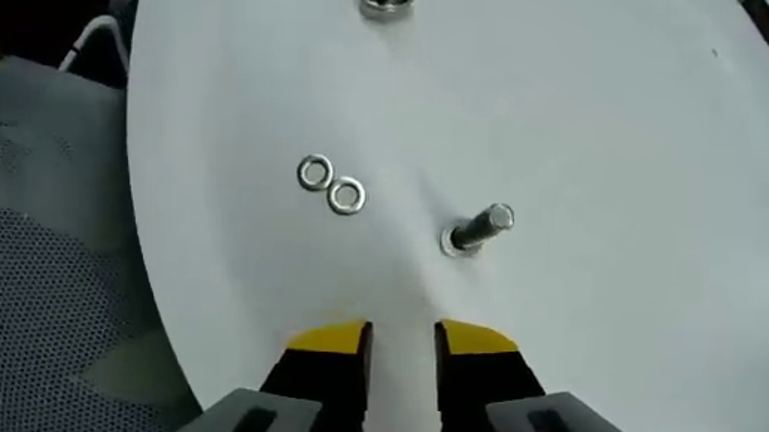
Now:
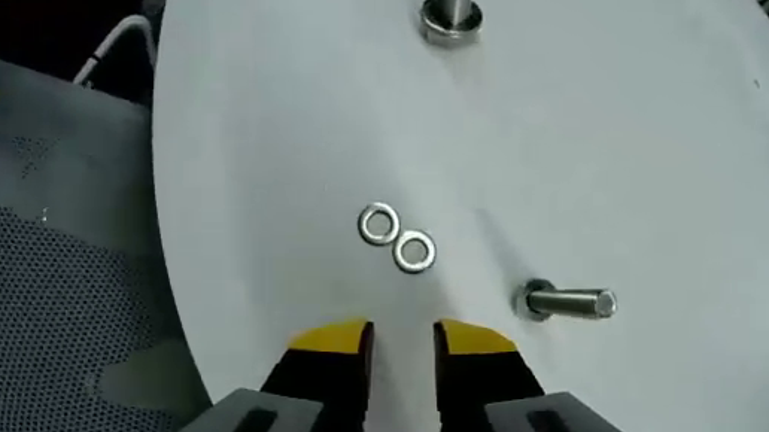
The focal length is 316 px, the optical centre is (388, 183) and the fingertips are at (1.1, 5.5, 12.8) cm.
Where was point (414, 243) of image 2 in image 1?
[346, 188]
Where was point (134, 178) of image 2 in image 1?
[110, 162]
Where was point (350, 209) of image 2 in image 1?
[293, 162]
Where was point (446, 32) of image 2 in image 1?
[381, 6]
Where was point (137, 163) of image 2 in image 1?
[113, 147]
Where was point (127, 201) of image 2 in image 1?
[104, 187]
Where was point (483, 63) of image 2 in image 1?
[417, 33]
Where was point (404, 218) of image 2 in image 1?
[339, 167]
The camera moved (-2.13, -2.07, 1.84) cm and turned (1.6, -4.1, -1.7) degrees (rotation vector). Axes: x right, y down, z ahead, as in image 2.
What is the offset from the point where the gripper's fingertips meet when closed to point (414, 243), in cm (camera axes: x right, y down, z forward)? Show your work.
Same point in image 1: (346, 188)
Lens distortion: small
Without the rotation = (346, 188) rotated by (-1.6, 4.1, 1.7) degrees = (369, 196)
Shift in y = 196 - 243 = -47 px
Pixels from centre = 196 - 183 = 13 px
Depth = (focal length * move down - pixels from centre * move ahead) / shift = (316 * (-2.07) - 13 * 1.84) / (-47) = (-654.12 - 23.92) / (-47) = -678.04 / (-47) = 14.4 cm
Right of the camera = (x - centre x) * depth / focal length = (414 - 388) * 14.4 / 316 = 1.2 cm
Down from the camera = (y - centre y) * depth / focal length = (243 - 183) * 14.4 / 316 = 2.7 cm
Offset = (right, down, depth) - fingertips = (1.2, 2.7, 14.4) - (1.1, 5.5, 12.8) = (0.1, -2.8, 1.6) cm
Would the fingertips close on that exact spot? no
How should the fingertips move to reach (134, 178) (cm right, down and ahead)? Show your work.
Same point in image 1: (110, 162)
Lens distortion: too large to triangulate
Estimated depth: about 16.7 cm
Right of the camera: about -17.7 cm
Down from the camera: about -0.4 cm
Offset = (right, down, depth) - fingertips = (-17.7, -0.4, 16.7) - (1.1, 5.5, 12.8) = (-18.8, -5.9, 3.9) cm
Would the fingertips close on that exact spot? no
